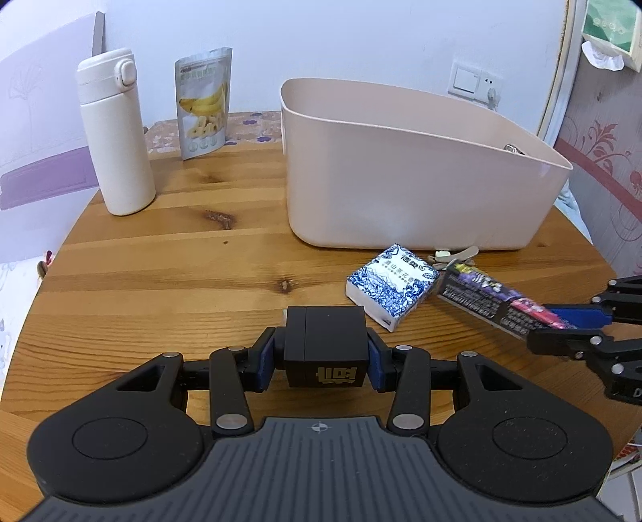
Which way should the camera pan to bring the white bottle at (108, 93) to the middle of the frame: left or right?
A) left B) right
A
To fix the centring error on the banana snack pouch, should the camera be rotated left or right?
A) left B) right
A
